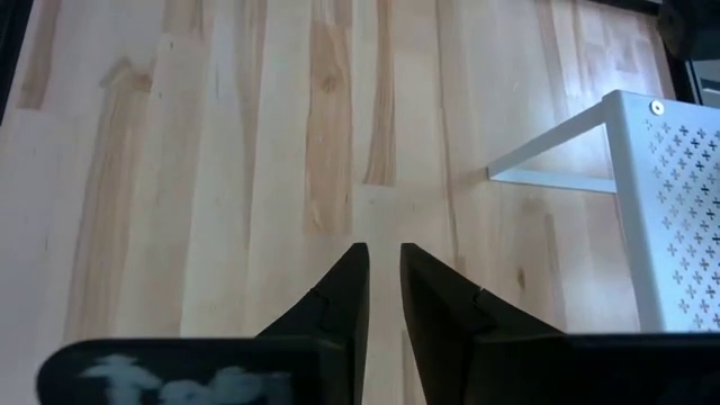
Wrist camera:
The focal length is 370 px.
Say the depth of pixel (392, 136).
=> 359 millimeters
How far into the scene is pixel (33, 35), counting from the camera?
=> 295 millimeters
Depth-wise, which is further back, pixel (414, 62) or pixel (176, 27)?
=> pixel (414, 62)
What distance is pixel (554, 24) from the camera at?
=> 458 millimeters
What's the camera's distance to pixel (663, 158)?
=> 231 millimeters
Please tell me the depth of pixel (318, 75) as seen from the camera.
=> 355 millimeters
